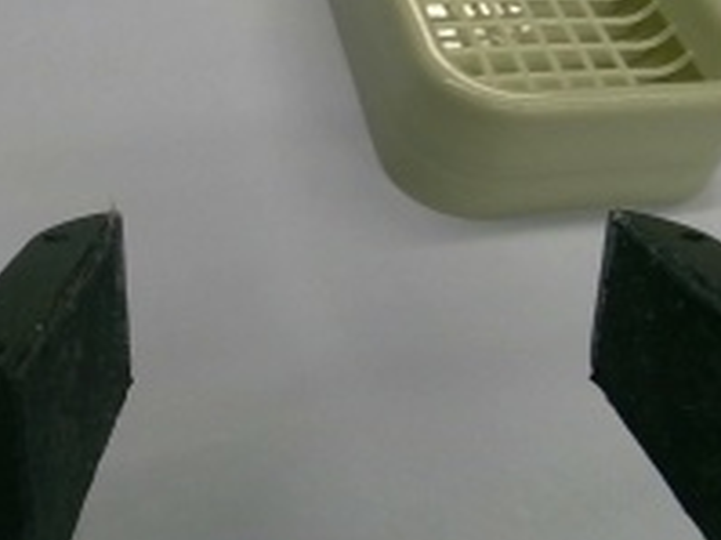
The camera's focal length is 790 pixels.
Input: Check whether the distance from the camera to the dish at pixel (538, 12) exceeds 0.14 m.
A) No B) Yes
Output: B)
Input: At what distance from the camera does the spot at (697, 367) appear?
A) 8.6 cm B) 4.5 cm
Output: A)
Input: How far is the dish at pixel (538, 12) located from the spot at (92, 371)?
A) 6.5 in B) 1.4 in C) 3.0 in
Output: A)
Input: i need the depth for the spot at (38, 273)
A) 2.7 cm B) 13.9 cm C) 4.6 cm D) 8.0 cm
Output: D)
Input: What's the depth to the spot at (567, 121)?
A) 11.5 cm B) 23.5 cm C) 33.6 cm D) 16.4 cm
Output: D)
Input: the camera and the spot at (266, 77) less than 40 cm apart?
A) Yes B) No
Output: A)
